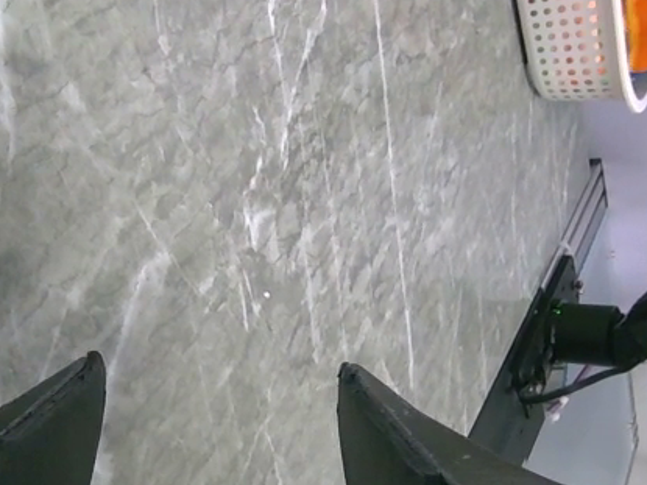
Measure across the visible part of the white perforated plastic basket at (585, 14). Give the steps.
Real span ≈ 8.2 cm
Edges: (521, 27), (622, 8)
Span in the image = sqrt((622 - 521)^2 + (27 - 8)^2) = 103 px
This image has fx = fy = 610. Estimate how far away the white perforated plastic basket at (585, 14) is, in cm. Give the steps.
Distance = focal length * real span / span in the image = 610 * 8.2 / 103 = 48.6 cm
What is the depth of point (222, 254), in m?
0.289
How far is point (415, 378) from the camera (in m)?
0.438
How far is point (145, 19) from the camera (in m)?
0.251
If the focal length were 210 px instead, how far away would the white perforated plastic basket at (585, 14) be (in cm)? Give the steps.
Distance = focal length * real span / span in the image = 210 * 8.2 / 103 = 16.7 cm
